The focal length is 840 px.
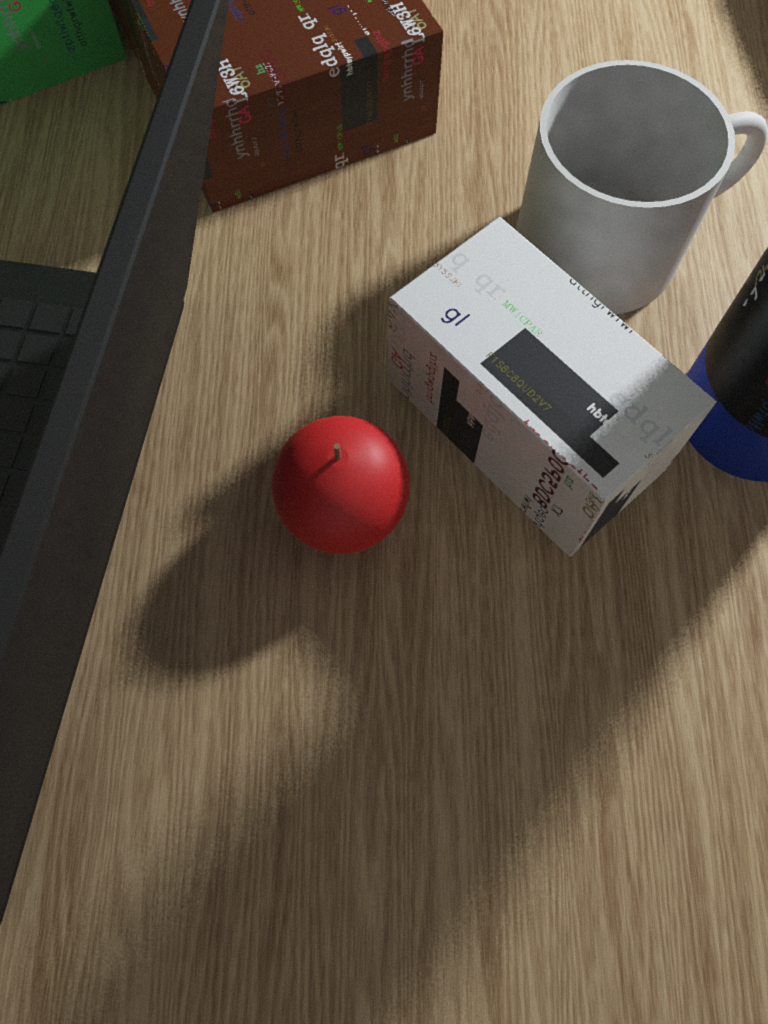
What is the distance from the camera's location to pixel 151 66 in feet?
1.515

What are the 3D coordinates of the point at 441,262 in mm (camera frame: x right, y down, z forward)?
(26, -111, 374)

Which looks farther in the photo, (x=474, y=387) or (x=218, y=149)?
(x=218, y=149)

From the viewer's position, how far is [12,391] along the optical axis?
413 millimetres

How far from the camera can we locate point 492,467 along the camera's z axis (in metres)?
0.398

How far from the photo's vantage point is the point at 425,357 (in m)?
0.377

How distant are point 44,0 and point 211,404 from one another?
250mm

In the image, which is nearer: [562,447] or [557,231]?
[562,447]

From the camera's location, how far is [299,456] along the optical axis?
0.356 m

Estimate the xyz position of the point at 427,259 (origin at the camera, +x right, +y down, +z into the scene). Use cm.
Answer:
(2.4, -13.8, 46.0)

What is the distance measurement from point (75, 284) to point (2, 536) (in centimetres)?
14.1

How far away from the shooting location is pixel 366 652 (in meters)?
0.378

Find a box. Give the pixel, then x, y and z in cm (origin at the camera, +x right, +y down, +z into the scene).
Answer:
[539,383], at (6.5, -5.4, 35.1)

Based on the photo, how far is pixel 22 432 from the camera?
15.96 inches

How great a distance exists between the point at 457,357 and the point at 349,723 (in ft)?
0.538

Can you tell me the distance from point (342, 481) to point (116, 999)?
0.724 feet

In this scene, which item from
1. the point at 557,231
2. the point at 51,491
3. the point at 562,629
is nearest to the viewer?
the point at 51,491

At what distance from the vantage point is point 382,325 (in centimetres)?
44.4
